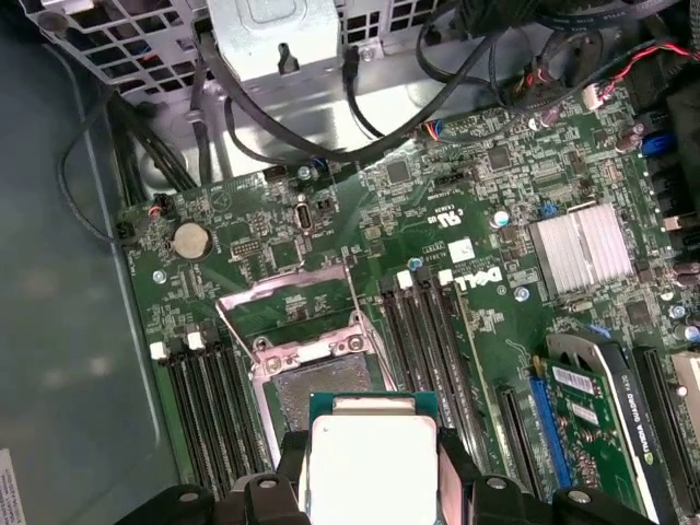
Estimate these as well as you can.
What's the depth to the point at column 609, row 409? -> That's 0.17 m.
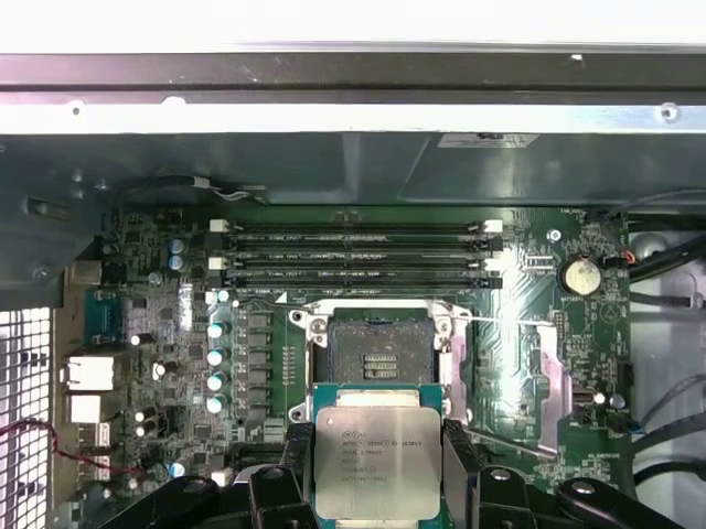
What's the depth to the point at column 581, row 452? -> That's 0.25 m.
